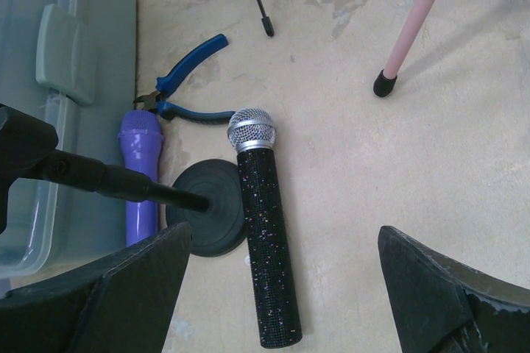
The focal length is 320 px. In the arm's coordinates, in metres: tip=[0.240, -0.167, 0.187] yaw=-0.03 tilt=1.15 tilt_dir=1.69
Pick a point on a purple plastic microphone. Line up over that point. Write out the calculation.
Purple plastic microphone: at (140, 137)
Where the gripper would land: (347, 251)
Error right in the picture ≈ -0.223 m
Error up in the picture ≈ 0.127 m
Picture right, in the arm's axes = (cos(yaw), sin(yaw)) = (cos(-0.03), sin(-0.03)) = (1.000, -0.030)
Picture up, in the arm's axes = (-sin(yaw), cos(yaw)) = (0.030, 1.000)
Move = error right × picture right + error up × picture up = -0.223 × (1.000, -0.030) + 0.127 × (0.030, 1.000) = (-0.219, 0.134) m
Target = tip + move = (0.240, -0.167) + (-0.219, 0.134) = (0.021, -0.033) m
Distance to move = √((-0.219)² + 0.134²) = 0.257 m
Already lined up (within 0.02 m)? 0.257 ≥ 0.02, so no
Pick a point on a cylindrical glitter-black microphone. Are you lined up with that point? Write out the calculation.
Cylindrical glitter-black microphone: at (251, 126)
Where the gripper would land: (347, 251)
Error right in the picture ≈ -0.082 m
Error up in the picture ≈ 0.120 m
Picture right, in the arm's axes = (cos(yaw), sin(yaw)) = (cos(-0.03), sin(-0.03)) = (1.000, -0.030)
Picture up, in the arm's axes = (-sin(yaw), cos(yaw)) = (0.030, 1.000)
Move = error right × picture right + error up × picture up = -0.082 × (1.000, -0.030) + 0.120 × (0.030, 1.000) = (-0.078, 0.122) m
Target = tip + move = (0.240, -0.167) + (-0.078, 0.122) = (0.162, -0.045) m
Distance to move = √((-0.078)² + 0.122²) = 0.145 m
Lined up (within 0.02 m)? 0.145 ≥ 0.02, so no
